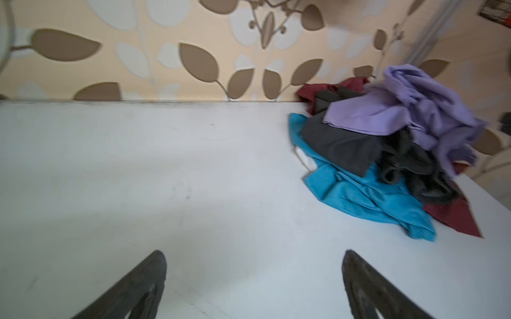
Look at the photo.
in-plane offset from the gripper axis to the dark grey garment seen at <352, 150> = right by 211 mm, down by 66 mm
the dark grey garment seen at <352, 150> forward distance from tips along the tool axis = 283 mm
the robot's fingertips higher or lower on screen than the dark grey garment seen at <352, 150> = lower
